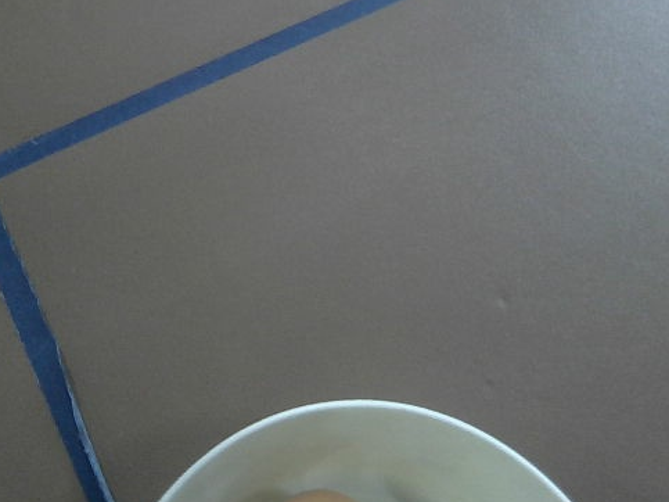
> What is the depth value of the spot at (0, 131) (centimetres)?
Approximately 23.7 cm
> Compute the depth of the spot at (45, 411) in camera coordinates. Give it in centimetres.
Approximately 19.9 cm
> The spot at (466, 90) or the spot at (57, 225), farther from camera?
The spot at (466, 90)
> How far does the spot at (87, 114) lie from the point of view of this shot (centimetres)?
Approximately 24.3 cm
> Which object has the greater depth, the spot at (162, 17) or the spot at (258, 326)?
The spot at (162, 17)
